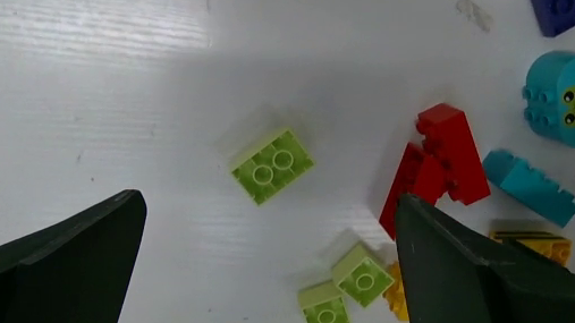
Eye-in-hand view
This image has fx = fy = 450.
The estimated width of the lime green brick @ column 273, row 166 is 2.9 centimetres.
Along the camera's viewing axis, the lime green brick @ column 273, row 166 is 28.6 centimetres out.
